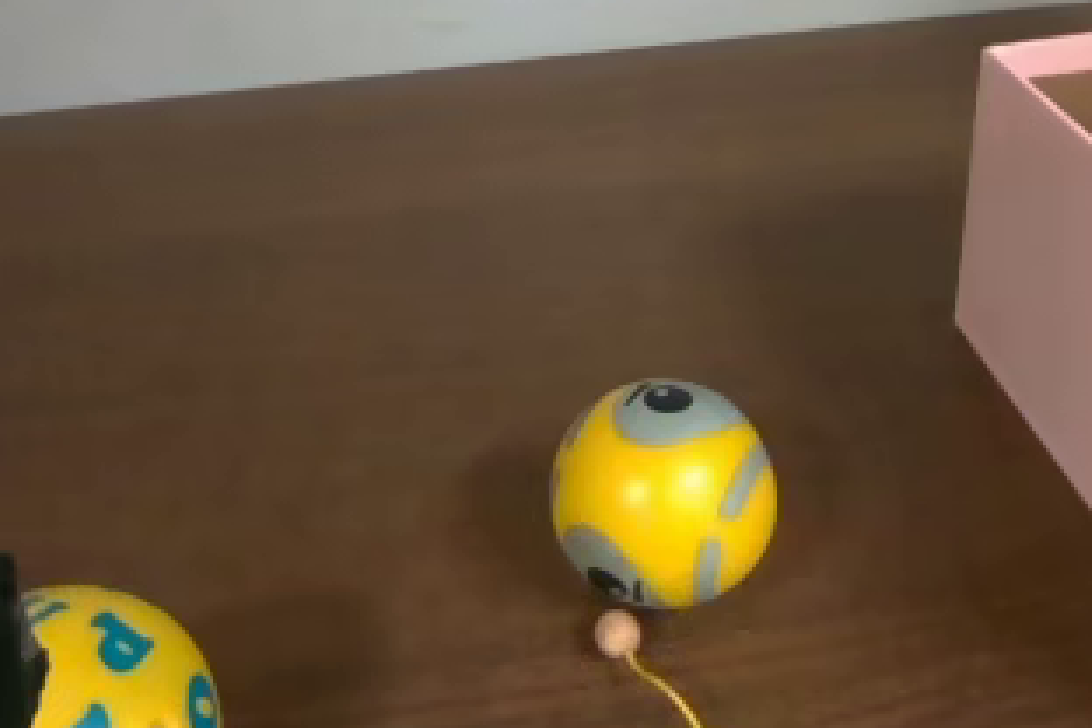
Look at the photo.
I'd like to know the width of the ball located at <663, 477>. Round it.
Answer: 2 inches.
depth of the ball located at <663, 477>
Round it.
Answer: 11 inches.
